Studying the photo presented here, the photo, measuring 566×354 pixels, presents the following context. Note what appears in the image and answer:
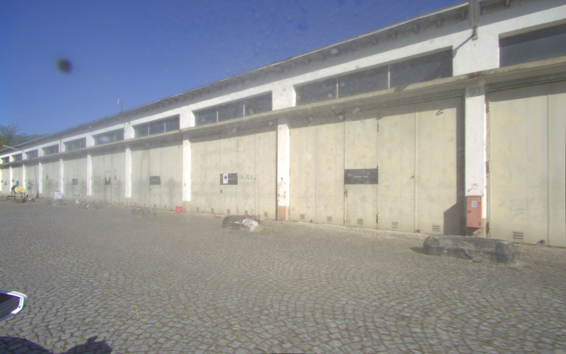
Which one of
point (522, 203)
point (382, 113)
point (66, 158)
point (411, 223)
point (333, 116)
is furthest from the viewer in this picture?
point (66, 158)

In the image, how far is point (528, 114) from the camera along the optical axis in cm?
668

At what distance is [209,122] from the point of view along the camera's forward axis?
604 inches

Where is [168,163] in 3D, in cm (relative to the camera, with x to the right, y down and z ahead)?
(-618, -96, 1552)

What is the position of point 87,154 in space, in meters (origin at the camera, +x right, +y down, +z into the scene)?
(-14.99, -2.04, 22.17)

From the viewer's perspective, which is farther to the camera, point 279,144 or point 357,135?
point 279,144

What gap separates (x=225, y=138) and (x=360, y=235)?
24.7 feet

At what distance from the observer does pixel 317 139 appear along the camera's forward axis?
1001cm

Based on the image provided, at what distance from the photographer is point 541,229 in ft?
21.4

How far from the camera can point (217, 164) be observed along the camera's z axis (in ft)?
43.1

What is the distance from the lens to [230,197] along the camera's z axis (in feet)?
41.2

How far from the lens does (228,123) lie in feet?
40.2

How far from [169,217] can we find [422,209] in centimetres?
968

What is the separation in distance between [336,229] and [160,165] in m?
11.1

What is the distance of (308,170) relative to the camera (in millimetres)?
10231

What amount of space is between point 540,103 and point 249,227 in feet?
25.3

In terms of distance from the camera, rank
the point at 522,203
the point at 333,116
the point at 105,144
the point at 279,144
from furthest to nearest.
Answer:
the point at 105,144 > the point at 279,144 > the point at 333,116 > the point at 522,203

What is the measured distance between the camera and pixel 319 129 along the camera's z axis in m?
9.96

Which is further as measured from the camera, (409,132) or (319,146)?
(319,146)

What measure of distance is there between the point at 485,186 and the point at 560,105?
7.20 feet

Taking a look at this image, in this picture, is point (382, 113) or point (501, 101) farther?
point (382, 113)

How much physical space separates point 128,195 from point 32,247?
11810 millimetres

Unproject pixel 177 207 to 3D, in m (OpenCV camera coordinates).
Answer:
(-5.14, 1.18, 14.10)
